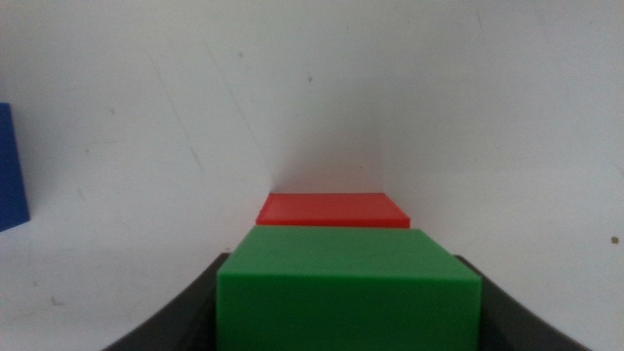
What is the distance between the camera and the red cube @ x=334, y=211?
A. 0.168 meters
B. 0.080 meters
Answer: A. 0.168 meters
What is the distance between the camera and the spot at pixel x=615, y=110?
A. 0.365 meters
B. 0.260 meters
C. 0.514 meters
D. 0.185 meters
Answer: D. 0.185 meters
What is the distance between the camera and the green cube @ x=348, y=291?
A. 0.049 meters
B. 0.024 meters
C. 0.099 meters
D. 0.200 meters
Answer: C. 0.099 meters
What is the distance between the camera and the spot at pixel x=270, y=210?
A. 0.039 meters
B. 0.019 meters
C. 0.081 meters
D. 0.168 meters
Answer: D. 0.168 meters
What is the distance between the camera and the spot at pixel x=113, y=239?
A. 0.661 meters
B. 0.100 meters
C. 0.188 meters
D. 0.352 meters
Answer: C. 0.188 meters
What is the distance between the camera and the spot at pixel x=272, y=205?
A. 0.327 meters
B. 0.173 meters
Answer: B. 0.173 meters
